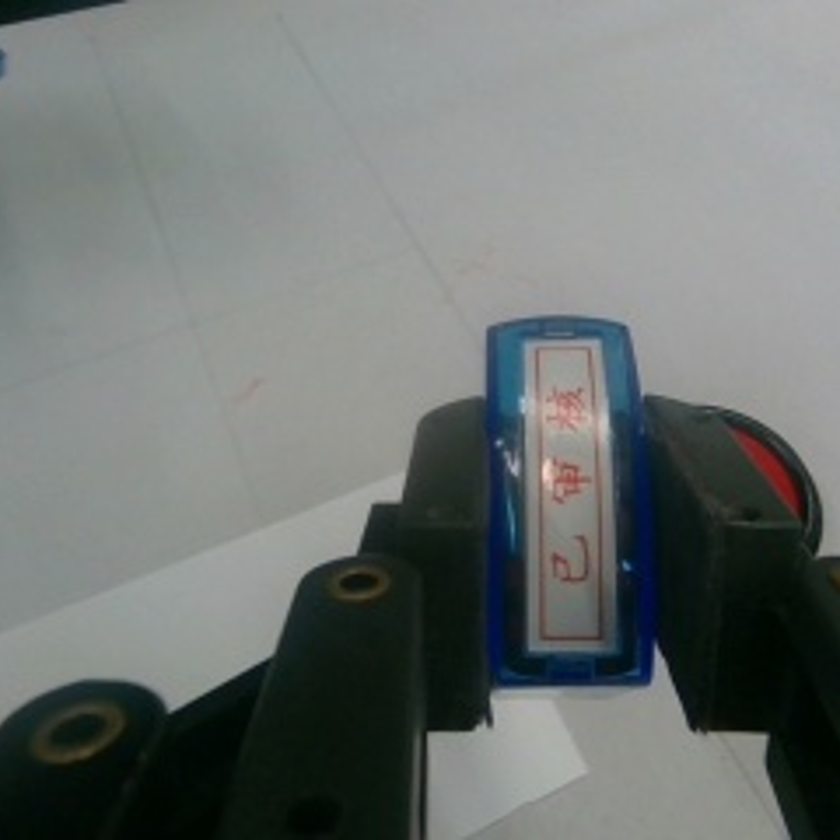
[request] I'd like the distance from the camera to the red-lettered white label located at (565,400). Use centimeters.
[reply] 9.4
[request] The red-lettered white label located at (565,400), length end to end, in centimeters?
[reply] 3.8
